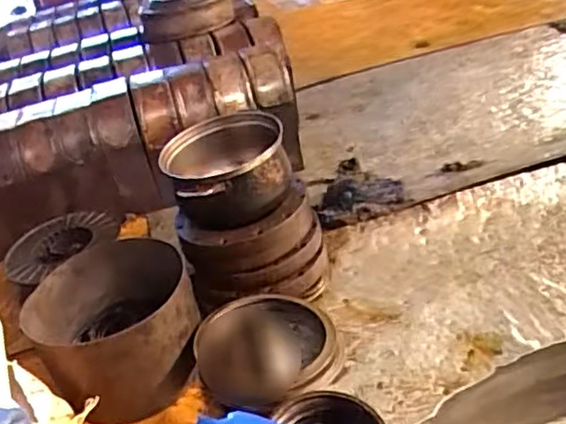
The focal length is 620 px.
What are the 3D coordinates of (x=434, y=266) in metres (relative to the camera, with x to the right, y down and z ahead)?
(0.259, 0.093, 1.114)

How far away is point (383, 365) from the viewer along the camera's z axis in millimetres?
945

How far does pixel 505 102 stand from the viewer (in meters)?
1.686

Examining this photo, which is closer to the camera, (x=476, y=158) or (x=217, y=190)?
(x=217, y=190)

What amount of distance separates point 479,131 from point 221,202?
0.835 meters

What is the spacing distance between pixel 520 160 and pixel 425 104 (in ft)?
1.185

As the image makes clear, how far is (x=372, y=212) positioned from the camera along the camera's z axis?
1219 millimetres

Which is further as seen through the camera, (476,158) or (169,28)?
(169,28)

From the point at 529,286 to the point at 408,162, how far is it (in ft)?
1.561

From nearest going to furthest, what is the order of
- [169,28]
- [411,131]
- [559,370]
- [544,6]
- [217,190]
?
[559,370] < [217,190] < [411,131] < [169,28] < [544,6]

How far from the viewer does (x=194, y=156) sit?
1117 millimetres

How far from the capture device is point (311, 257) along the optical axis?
1.056 metres

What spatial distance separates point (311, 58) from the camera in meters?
2.225

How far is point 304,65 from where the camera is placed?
7.281 feet

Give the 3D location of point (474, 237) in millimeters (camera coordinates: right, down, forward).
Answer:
(339, 43, 1154)

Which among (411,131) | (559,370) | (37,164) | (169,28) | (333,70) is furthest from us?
(333,70)

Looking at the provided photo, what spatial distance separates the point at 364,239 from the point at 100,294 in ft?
1.591

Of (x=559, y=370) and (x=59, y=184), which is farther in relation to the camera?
(x=59, y=184)

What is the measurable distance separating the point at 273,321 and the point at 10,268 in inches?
21.62

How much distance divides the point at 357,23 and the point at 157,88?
4.497ft

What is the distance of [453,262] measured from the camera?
111.3cm

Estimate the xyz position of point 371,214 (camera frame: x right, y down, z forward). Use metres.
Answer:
(0.167, 0.004, 1.207)

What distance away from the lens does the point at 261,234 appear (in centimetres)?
98.7
